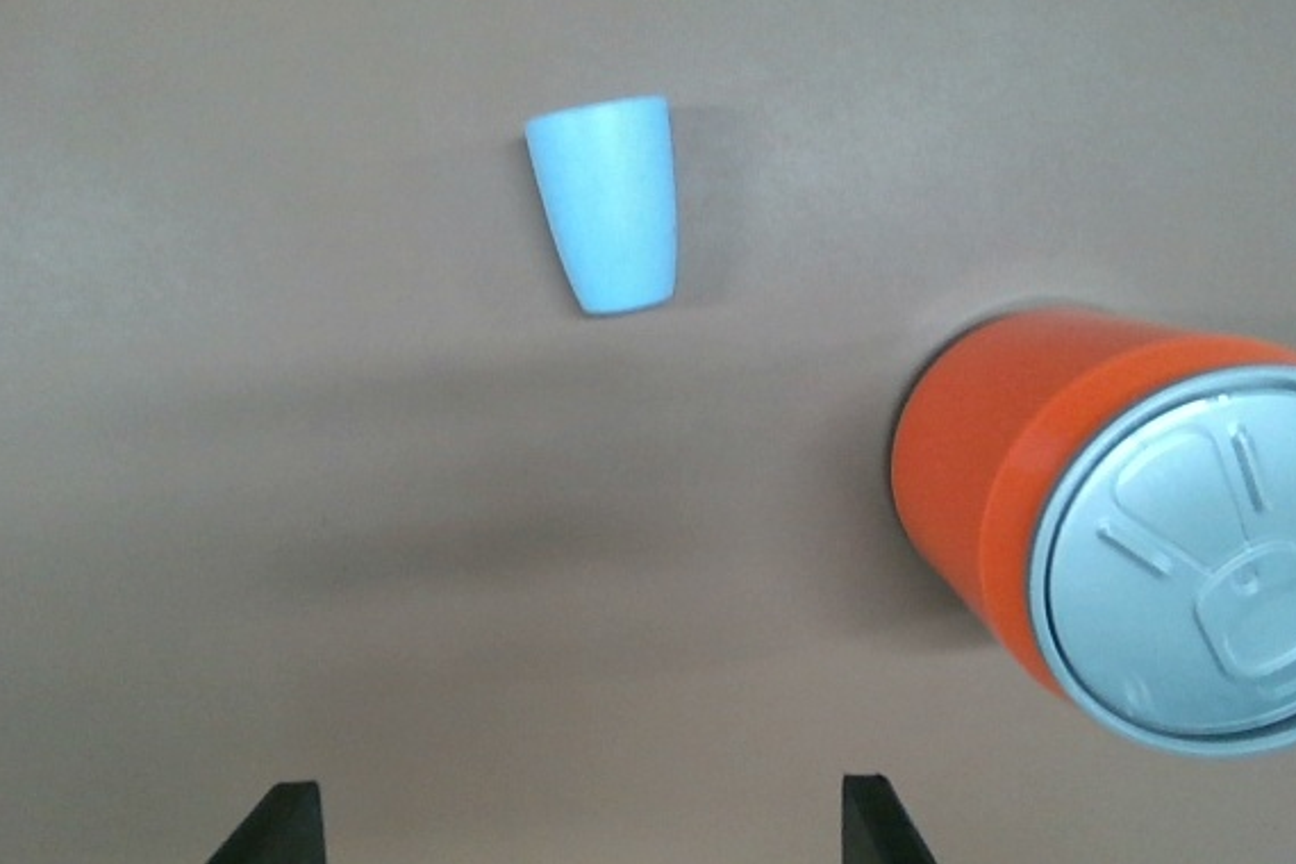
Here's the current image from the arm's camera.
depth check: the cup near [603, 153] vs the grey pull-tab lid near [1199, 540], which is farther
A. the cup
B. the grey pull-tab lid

A. the cup

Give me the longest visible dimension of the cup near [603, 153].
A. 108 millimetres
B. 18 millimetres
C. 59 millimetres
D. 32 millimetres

A. 108 millimetres

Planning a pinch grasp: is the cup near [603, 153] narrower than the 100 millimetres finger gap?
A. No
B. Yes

B. Yes

